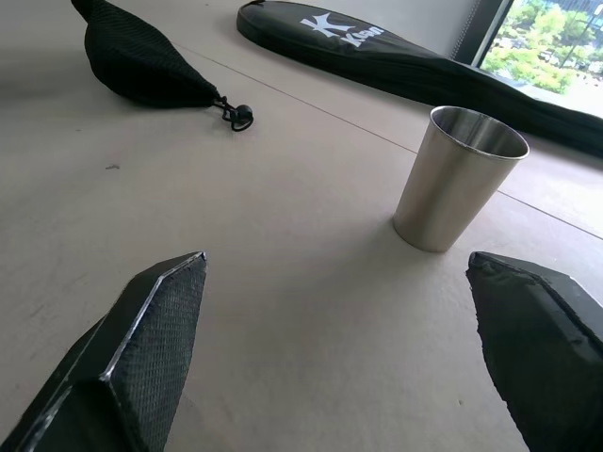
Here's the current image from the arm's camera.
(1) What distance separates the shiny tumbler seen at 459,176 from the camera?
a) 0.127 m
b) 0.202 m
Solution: b) 0.202 m
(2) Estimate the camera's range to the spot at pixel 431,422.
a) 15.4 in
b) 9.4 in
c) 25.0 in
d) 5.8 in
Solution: d) 5.8 in
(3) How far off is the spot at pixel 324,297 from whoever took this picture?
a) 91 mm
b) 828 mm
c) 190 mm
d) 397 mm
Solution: c) 190 mm
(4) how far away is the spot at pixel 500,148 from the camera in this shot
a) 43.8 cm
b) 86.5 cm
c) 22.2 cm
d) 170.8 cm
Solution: c) 22.2 cm
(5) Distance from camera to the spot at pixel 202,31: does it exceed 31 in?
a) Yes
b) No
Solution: b) No
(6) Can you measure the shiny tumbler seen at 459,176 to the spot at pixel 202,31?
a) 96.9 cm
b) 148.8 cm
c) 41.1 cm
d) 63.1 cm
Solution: c) 41.1 cm
